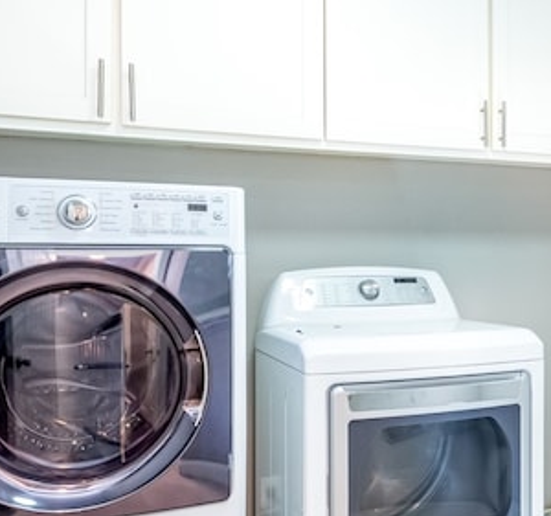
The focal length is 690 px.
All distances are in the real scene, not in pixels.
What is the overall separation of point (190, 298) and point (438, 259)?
1250 millimetres

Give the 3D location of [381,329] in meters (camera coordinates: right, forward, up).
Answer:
(0.30, 1.91, -0.20)

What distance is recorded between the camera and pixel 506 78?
2222 mm

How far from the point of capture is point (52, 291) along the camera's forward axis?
1.54 meters

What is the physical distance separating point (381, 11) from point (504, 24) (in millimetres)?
440

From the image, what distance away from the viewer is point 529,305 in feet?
8.60

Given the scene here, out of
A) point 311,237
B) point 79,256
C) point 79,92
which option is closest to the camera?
point 79,256

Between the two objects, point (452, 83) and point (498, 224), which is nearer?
point (452, 83)

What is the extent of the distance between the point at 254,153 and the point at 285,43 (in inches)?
17.4

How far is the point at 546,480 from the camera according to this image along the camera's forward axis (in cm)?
262

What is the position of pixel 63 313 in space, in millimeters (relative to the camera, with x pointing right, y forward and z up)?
(-449, 1590, -122)

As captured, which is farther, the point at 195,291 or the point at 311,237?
the point at 311,237

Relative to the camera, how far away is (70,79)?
75.0 inches

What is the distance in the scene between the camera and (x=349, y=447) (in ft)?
5.37

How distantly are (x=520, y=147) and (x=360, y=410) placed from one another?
1144 mm

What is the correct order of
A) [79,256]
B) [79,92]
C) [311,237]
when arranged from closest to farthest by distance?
[79,256], [79,92], [311,237]

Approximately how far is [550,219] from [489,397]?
1205mm

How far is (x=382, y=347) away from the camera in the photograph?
1670mm

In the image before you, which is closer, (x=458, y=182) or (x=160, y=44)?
(x=160, y=44)

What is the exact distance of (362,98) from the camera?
6.91ft

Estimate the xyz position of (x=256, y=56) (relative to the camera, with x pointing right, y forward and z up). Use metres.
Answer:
(-0.04, 2.02, 0.58)

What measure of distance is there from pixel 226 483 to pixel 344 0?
1.42 metres

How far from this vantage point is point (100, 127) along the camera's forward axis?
194 centimetres
